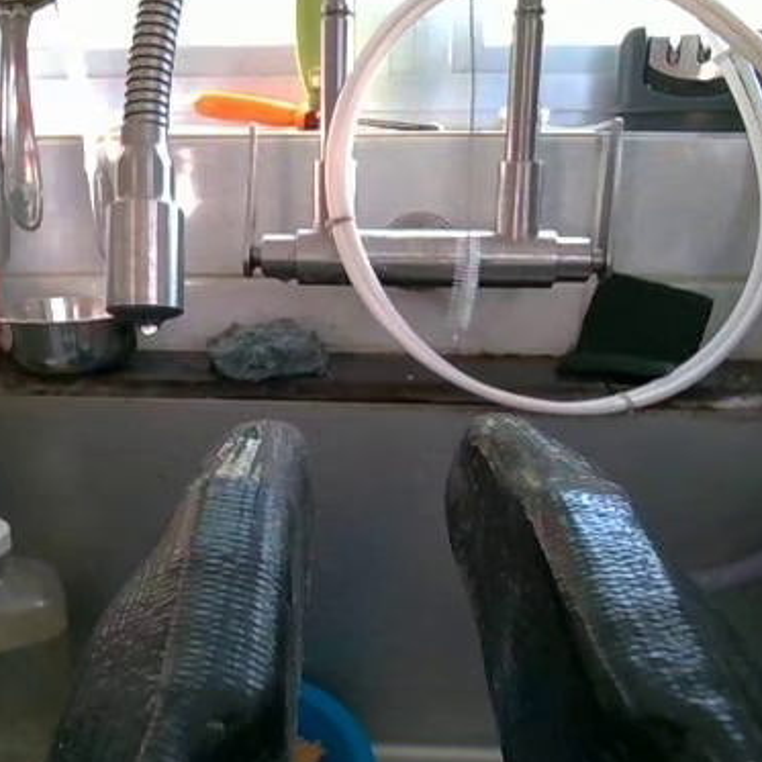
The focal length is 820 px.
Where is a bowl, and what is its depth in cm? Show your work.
Position in the image: (60, 336)
Edge pixels: (5, 336), (135, 336)
Apparent size = 135 − 5 = 130 px
Real size ≈ 7.1 cm
Distance = focal length × real size ÷ apparent size = 820 × 7.1 ÷ 130 = 44.8 cm
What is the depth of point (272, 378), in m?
0.444
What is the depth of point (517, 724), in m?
0.075
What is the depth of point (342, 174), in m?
0.405
